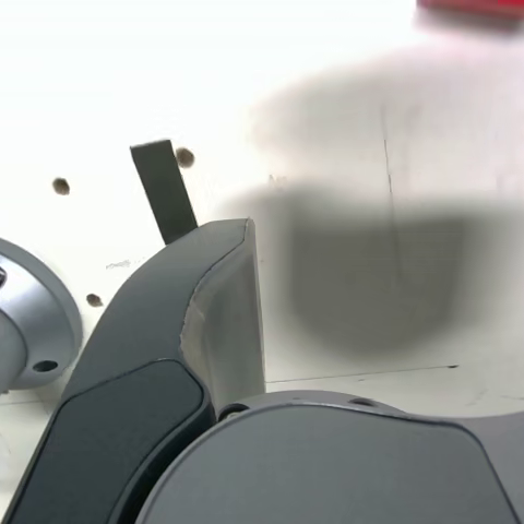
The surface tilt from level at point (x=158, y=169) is 0 deg.
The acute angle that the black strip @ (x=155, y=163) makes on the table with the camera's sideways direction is 77 deg.
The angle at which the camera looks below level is 60 deg.
